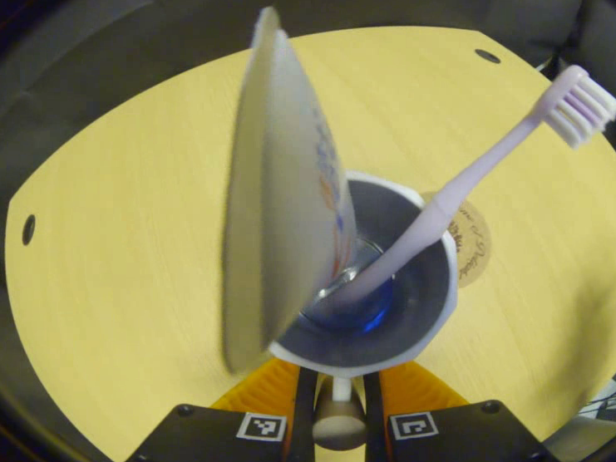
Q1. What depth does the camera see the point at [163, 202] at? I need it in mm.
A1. Close to 286 mm.

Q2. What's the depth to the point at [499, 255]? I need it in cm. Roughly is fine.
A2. Somewhere near 23 cm.

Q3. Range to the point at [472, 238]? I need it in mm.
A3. Estimated at 232 mm.

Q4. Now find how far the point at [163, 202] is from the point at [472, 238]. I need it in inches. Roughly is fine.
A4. 14 in or so.

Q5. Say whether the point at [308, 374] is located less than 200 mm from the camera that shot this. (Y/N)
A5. Y

